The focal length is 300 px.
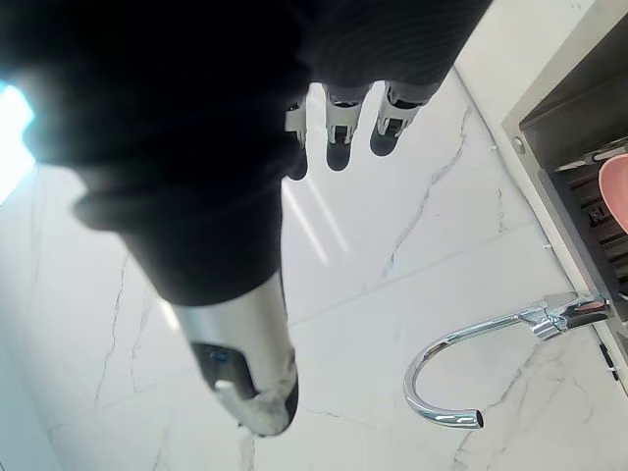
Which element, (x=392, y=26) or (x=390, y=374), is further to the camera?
(x=390, y=374)

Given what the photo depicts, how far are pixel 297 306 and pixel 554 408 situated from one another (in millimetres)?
515

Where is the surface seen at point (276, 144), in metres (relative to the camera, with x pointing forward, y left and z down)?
(0.062, 0.006, -0.021)

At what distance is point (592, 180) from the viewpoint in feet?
1.176

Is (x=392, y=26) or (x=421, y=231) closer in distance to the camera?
(x=392, y=26)

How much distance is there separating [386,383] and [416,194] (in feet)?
1.275

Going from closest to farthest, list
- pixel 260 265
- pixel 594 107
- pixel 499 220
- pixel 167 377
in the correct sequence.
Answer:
pixel 260 265 < pixel 594 107 < pixel 499 220 < pixel 167 377

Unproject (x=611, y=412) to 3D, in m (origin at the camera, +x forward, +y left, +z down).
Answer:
(0.502, -0.533, 0.287)

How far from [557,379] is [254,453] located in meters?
0.652

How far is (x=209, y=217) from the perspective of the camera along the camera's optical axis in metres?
0.059

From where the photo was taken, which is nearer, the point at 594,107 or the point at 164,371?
the point at 594,107

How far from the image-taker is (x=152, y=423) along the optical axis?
0.807 m

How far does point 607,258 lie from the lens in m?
0.371

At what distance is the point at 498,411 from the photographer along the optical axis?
0.566m

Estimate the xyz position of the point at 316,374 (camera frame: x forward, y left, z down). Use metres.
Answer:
(0.664, -0.024, 0.283)

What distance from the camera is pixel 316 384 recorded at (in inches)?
26.21

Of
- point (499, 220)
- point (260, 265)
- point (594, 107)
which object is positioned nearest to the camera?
point (260, 265)

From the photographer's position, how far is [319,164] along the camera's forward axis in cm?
63.1

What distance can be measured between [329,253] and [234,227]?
58.2 cm

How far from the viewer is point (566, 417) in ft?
1.735

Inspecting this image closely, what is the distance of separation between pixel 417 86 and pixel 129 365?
0.960 m

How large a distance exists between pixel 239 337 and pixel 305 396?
683 mm

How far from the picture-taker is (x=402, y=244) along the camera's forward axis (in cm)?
59.4
